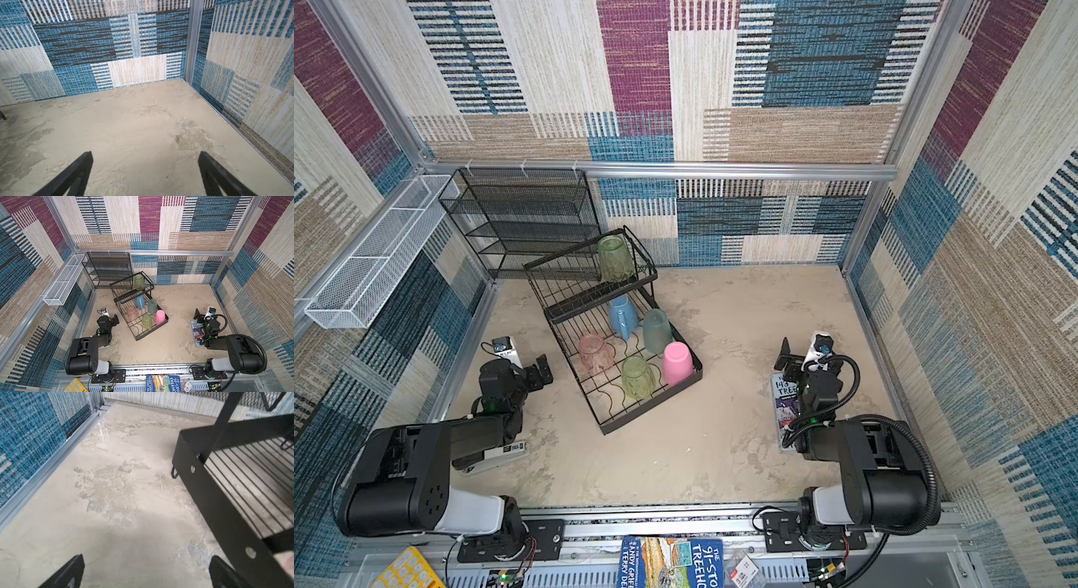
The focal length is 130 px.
Would you say the rack near 220,504 is less than 2 inches from the gripper's fingertips? (yes/no)
no
